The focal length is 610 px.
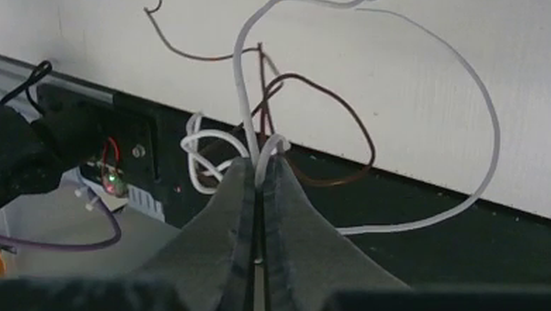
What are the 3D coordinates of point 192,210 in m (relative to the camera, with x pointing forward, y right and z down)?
(0.609, -0.084, 0.052)

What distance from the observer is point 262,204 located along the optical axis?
108mm

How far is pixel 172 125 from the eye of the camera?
0.58 meters

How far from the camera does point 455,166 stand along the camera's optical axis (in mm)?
411

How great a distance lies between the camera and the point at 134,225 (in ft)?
2.25

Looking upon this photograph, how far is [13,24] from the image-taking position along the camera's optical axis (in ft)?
2.28

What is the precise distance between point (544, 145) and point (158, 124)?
1.179 feet

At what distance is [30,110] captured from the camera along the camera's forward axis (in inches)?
29.13

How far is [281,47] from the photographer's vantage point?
46.3cm

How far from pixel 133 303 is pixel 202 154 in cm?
54.1

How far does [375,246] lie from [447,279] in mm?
58

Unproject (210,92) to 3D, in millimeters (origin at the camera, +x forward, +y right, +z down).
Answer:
(531, -58, -57)

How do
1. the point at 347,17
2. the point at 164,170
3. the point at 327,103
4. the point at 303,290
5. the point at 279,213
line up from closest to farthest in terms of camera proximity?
the point at 303,290, the point at 279,213, the point at 347,17, the point at 327,103, the point at 164,170

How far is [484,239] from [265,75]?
0.20 metres

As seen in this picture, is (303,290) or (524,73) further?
(524,73)

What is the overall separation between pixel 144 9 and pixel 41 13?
17.6cm

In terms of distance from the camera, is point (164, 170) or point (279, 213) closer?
point (279, 213)

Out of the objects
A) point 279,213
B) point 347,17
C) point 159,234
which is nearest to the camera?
point 279,213

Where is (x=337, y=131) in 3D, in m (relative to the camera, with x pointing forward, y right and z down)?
(0.461, 0.046, -0.020)

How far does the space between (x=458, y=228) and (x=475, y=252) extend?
0.02 meters

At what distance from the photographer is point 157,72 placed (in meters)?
0.57

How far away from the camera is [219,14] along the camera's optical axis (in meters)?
0.49

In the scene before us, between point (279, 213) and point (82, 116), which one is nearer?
point (279, 213)
